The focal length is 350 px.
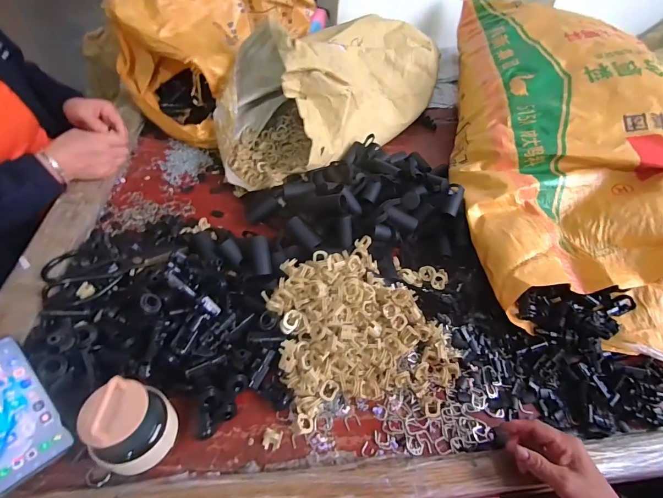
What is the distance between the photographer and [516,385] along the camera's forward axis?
491 millimetres

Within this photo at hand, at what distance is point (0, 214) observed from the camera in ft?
1.769

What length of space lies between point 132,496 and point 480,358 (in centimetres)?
46.8

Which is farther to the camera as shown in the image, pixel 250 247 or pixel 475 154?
pixel 475 154

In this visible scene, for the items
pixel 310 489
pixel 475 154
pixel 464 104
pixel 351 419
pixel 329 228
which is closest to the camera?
pixel 310 489

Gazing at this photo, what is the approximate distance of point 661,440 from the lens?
456 mm

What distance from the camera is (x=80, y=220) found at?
57.7cm

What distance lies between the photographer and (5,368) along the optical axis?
0.412 m

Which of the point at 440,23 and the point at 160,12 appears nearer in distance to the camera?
the point at 160,12

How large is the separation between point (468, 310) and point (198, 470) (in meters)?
0.424

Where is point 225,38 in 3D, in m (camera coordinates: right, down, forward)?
(-0.262, -0.522, 0.862)

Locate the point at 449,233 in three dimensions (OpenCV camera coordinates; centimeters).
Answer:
(21.3, -2.7, 62.5)

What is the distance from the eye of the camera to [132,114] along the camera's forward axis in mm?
782

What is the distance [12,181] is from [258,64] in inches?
20.64

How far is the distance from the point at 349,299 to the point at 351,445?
0.597ft

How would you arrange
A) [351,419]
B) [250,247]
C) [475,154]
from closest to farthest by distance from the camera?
[351,419]
[250,247]
[475,154]

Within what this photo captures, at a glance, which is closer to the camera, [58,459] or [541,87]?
[58,459]

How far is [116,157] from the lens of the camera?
653 mm

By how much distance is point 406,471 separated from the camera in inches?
15.98

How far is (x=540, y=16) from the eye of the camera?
2.686 feet

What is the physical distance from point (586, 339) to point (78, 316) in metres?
0.713

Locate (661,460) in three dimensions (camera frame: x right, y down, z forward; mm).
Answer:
(415, 266, 436)

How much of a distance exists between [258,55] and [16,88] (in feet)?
1.519
